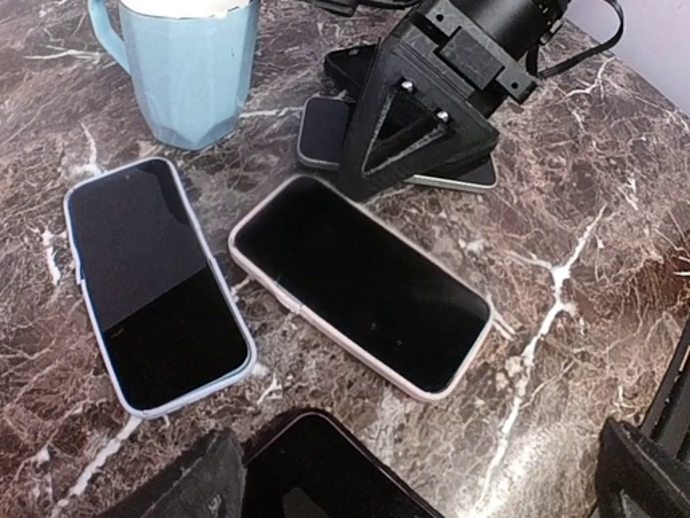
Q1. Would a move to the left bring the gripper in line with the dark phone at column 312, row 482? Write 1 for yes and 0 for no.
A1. 1

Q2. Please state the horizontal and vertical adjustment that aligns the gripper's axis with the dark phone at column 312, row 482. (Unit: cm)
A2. Left: 4.8 cm, down: 10.0 cm.

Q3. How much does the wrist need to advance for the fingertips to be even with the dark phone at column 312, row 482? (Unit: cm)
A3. About 5.4 cm.

